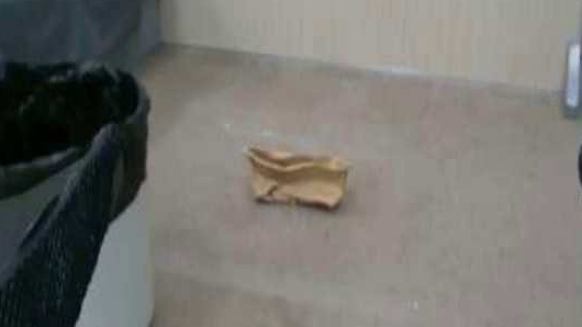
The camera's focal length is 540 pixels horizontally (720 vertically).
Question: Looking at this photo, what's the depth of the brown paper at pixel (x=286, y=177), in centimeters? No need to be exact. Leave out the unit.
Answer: 102

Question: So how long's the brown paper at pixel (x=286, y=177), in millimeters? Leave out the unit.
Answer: 182

